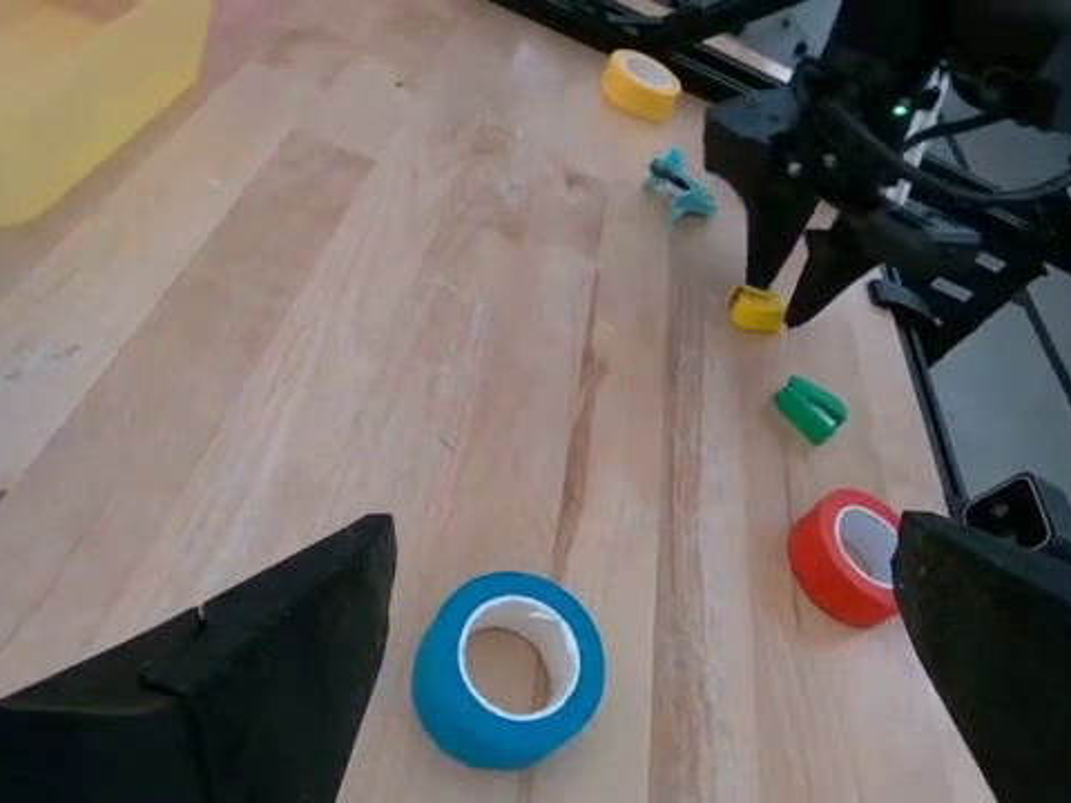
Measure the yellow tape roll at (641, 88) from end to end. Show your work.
Actual size ≈ 5.9 cm
Edges: (606, 71), (676, 100)
Size in the image = √((676 - 606)² + (100 - 71)²) = 76 px
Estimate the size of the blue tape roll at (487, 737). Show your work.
Actual size ≈ 6.4 cm
Edges: (453, 757), (563, 592)
Size in the image = √((563 - 453)² + (757 - 592)²) = 198 px
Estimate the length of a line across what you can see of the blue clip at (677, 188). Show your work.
Actual size ≈ 4.7 cm
Edges: (658, 156), (693, 213)
Size in the image = √((693 - 658)² + (213 - 156)²) = 67 px
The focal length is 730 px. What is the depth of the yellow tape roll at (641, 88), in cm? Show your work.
Depth = focal length · actual size / size in the image = 730 · 5.9 / 76 = 56.7 cm
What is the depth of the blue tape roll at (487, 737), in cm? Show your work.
Depth = focal length · actual size / size in the image = 730 · 6.4 / 198 = 23.6 cm
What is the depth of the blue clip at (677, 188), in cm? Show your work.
Depth = focal length · actual size / size in the image = 730 · 4.7 / 67 = 51.2 cm
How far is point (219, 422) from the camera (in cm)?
27.5
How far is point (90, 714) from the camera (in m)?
0.050
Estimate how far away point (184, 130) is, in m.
0.367
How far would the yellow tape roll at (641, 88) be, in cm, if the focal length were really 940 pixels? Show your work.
Depth = focal length · actual size / size in the image = 940 · 5.9 / 76 = 73.0 cm
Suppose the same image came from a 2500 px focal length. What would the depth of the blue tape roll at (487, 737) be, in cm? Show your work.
Depth = focal length · actual size / size in the image = 2500 · 6.4 / 198 = 80.8 cm
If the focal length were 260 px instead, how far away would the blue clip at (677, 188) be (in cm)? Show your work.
Depth = focal length · actual size / size in the image = 260 · 4.7 / 67 = 18.2 cm
